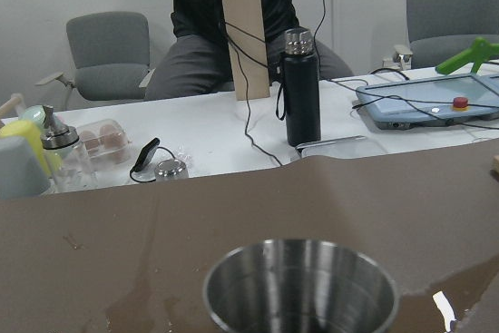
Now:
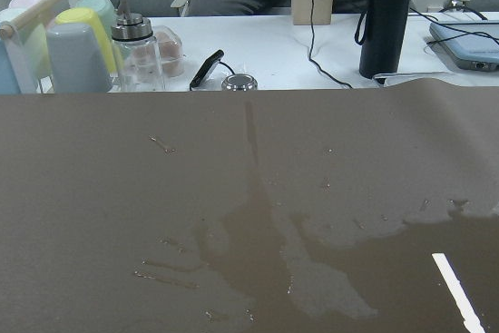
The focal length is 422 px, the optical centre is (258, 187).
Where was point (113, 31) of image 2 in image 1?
[43, 142]
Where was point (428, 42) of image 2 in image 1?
[354, 106]
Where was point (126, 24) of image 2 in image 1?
[53, 135]
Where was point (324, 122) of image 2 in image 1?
[218, 206]
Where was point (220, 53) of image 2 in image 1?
[156, 140]
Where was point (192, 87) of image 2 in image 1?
[133, 173]
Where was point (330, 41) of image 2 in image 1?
[267, 113]
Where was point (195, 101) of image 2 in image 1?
[111, 196]
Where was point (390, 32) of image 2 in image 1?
[305, 107]
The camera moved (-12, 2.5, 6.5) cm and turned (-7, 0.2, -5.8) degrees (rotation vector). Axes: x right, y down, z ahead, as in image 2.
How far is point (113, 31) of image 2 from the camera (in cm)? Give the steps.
Same point in image 1: (43, 142)
Lens distortion: small
Without the rotation = (43, 142) rotated by (7, -0.2, 5.8) degrees = (44, 66)
Disparity in x = 44 − 113 = -69 px
Pixels from centre = 44 − 258 = -214 px
Depth = (focal length × move right − pixels from centre × move ahead) / disparity = (422 × (-12) − (-214) × 6.5) / (-69) = (-5064 − (-1391)) / (-69) = -3673 / (-69) = 53.2 cm
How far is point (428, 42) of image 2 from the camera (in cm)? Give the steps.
Same point in image 1: (354, 106)
Lens distortion: small
Without the rotation = (354, 106) rotated by (7, -0.2, 5.8) degrees = (366, 62)
Disparity in x = 366 − 428 = -62 px
Pixels from centre = 366 − 258 = 108 px
Depth = (focal length × move right − pixels from centre × move ahead) / disparity = (422 × (-12) − 108 × 6.5) / (-62) = (-5064 − 702) / (-62) = -5766 / (-62) = 93.0 cm
